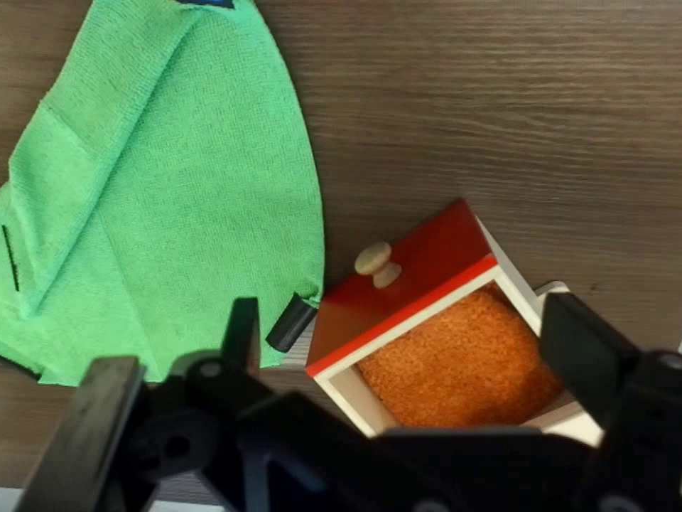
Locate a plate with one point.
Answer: plate not visible
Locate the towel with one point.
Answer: [215, 178]
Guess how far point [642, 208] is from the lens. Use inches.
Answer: 12.6
